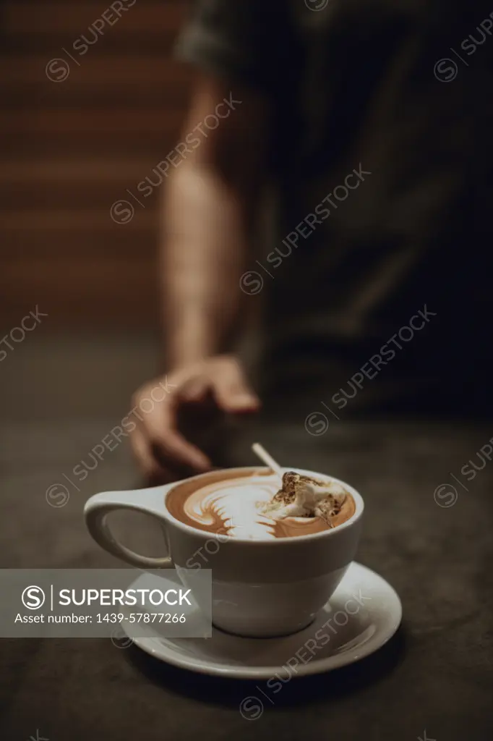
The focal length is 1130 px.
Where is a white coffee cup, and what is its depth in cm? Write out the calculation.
Position in the image: (242, 563)
Edges: (87, 519), (337, 583)
Apparent size = √((337 - 87)² + (583 - 519)²) = 258 px
Actual size ≈ 13.0 cm
Depth = focal length · actual size / apparent size = 1130 · 13.0 / 258 = 56.9 cm
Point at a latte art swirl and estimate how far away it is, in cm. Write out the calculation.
Position in the image: (243, 507)
Edges: (167, 497), (348, 518)
Apparent size = √((348 - 167)² + (518 - 497)²) = 182 px
Actual size ≈ 9.6 cm
Depth = focal length · actual size / apparent size = 1130 · 9.6 / 182 = 59.6 cm
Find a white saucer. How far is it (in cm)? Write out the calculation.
Position in the image: (283, 648)
Edges: (142, 648), (401, 615)
Apparent size = √((401 - 142)² + (648 - 615)²) = 261 px
Actual size ≈ 13.3 cm
Depth = focal length · actual size / apparent size = 1130 · 13.3 / 261 = 57.6 cm
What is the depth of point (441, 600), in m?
0.624
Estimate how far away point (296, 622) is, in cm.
57.9
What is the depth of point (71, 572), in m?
0.652
